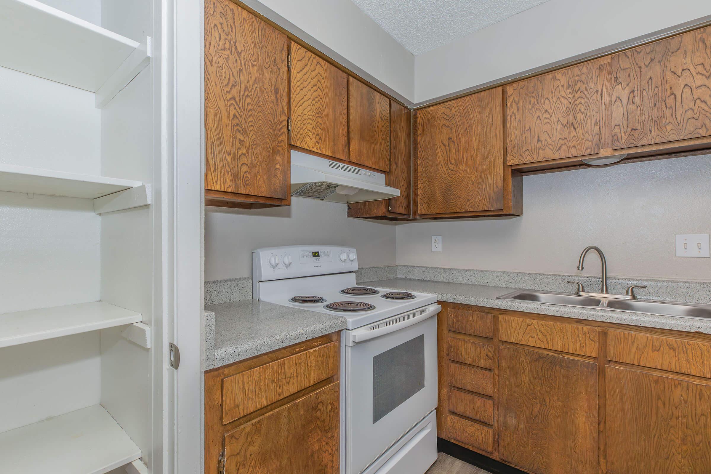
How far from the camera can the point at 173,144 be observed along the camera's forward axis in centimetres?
86

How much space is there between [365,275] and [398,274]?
42cm

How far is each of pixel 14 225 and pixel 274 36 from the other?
3.85 feet

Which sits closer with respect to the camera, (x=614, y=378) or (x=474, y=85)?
(x=614, y=378)

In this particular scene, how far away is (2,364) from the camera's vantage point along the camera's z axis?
986 millimetres

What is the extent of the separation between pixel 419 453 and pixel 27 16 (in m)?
2.13

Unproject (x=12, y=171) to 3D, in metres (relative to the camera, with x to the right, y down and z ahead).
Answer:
(-0.72, -0.14, 0.73)

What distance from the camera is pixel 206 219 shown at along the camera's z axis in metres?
1.59

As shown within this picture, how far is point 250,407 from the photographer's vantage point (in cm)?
105

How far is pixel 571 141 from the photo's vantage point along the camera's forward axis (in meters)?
1.81

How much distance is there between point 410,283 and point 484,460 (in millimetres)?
1066

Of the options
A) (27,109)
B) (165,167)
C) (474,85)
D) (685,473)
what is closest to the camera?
(165,167)

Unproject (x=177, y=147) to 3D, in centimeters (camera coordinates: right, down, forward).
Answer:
(-44, -22, 86)

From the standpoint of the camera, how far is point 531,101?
1.94 m

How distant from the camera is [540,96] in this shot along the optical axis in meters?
1.91

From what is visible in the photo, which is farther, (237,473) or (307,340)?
(307,340)

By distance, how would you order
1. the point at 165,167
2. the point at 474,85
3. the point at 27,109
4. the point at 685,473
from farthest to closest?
the point at 474,85
the point at 685,473
the point at 27,109
the point at 165,167

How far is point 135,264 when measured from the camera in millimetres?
995

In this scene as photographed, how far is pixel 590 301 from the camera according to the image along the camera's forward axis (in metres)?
1.85

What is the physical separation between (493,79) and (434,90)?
1.31 feet

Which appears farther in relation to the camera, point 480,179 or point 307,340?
point 480,179

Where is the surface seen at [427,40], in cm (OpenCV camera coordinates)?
(47, -129, 227)

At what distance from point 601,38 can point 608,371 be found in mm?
1580
